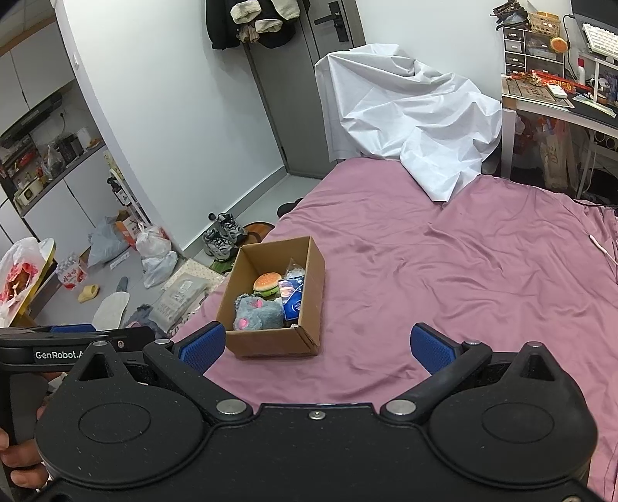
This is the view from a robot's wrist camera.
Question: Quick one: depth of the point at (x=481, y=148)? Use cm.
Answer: 71.1

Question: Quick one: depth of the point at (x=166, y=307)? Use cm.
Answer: 117.2

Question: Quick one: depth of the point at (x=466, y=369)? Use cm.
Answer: 6.6

